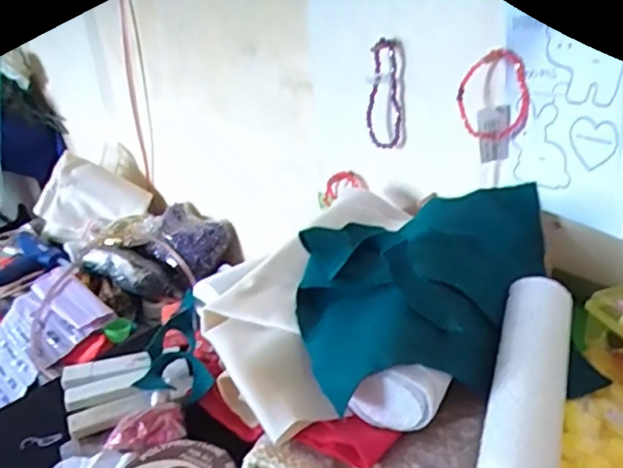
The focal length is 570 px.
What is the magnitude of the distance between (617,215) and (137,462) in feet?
1.477

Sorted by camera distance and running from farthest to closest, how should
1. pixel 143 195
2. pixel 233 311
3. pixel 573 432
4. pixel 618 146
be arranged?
pixel 143 195
pixel 233 311
pixel 618 146
pixel 573 432

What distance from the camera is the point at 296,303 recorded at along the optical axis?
0.530 m

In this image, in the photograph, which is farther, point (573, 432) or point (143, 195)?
point (143, 195)

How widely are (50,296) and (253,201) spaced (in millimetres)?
398

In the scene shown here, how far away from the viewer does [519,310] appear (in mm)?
463

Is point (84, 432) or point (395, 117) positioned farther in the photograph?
point (395, 117)

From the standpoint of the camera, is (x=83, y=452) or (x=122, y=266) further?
(x=122, y=266)

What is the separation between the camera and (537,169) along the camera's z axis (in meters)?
0.568

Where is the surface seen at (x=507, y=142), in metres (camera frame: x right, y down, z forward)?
(0.202, -0.094, 0.586)

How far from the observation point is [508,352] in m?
0.435

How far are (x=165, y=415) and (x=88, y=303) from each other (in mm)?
616

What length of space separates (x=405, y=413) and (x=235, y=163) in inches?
29.62

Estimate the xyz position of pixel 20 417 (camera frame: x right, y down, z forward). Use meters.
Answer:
(-0.278, 0.176, 0.545)

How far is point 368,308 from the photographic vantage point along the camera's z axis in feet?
1.534

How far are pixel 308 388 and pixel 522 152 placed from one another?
0.324m

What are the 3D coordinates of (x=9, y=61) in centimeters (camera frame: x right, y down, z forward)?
(-77.5, -44.2, 146.2)

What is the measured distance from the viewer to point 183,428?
19.53 inches

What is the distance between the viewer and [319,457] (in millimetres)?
424

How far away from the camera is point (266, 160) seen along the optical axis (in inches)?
41.73

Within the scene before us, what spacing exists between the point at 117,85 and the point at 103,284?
0.480m

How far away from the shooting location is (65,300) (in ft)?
3.350

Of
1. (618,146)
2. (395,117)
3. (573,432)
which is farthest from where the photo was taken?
(395,117)
